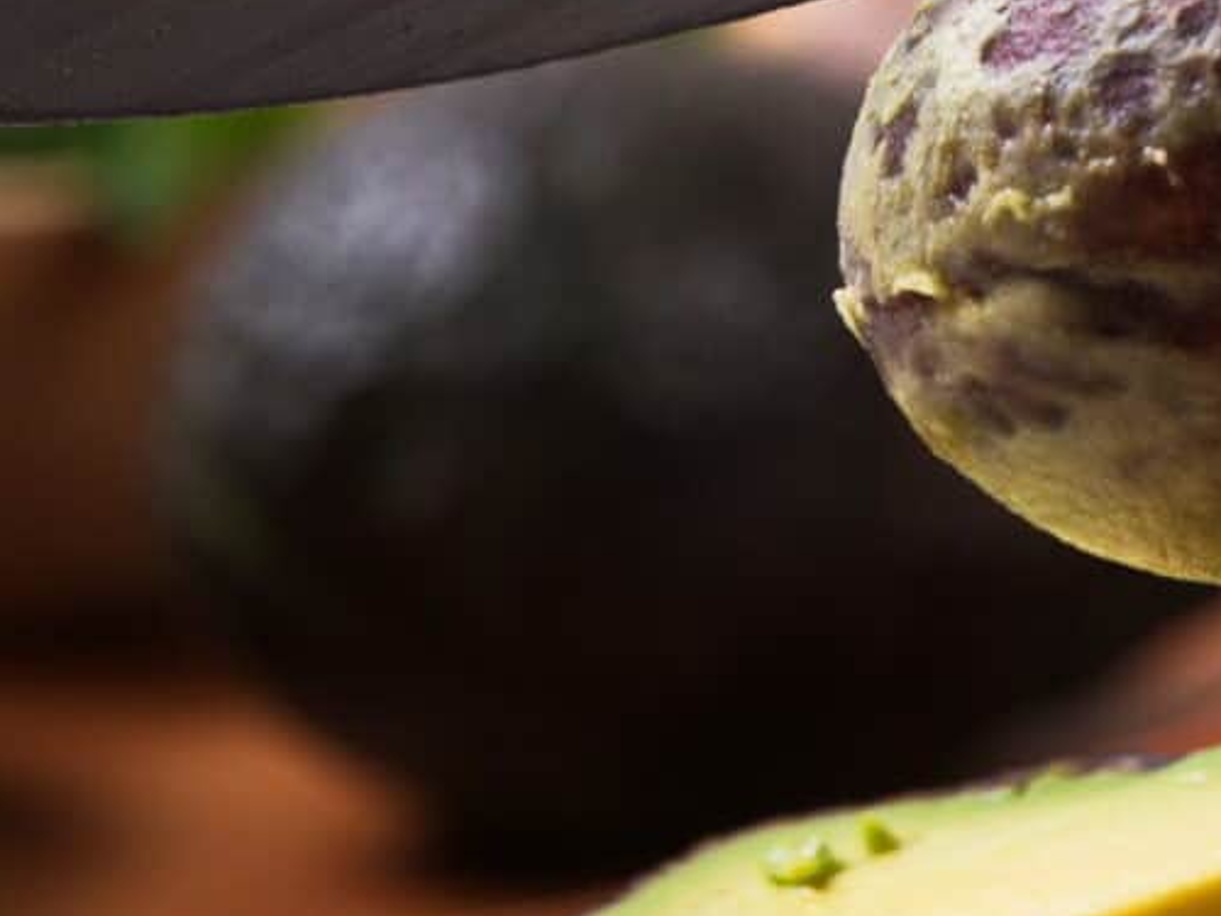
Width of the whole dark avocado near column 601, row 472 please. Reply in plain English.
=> It measures about 7.0 centimetres.
